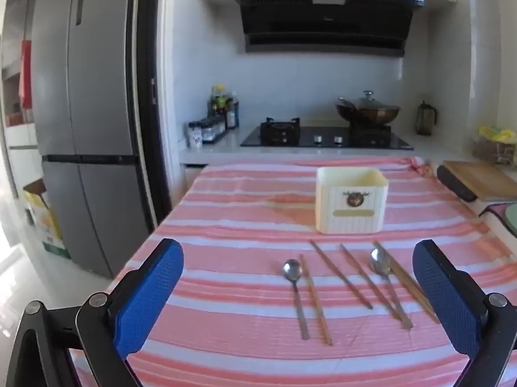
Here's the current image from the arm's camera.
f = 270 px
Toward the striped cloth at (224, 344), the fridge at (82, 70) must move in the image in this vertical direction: down.
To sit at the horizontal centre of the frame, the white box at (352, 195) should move left.
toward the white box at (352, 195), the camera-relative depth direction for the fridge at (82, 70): closer
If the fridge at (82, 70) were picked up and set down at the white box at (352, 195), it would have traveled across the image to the right.
